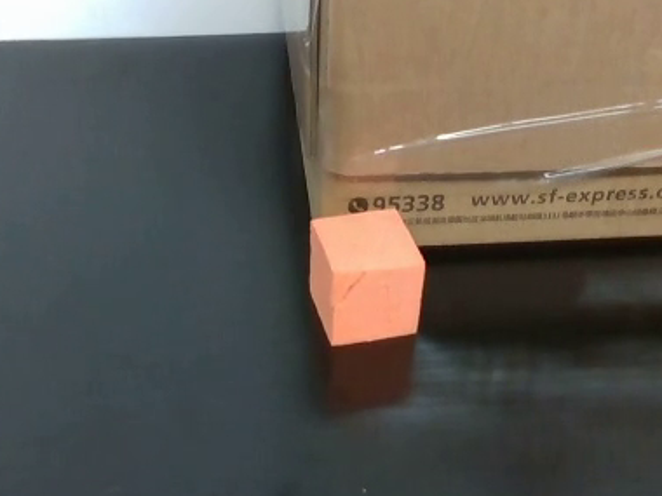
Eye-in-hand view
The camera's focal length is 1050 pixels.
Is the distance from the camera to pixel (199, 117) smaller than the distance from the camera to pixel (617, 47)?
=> No.
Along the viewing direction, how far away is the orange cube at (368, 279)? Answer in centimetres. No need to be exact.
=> 40
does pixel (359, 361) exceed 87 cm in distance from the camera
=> No.
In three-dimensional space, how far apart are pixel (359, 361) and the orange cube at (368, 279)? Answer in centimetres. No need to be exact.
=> 3
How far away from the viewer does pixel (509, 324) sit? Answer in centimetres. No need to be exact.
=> 42
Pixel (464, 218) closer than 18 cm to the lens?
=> No.
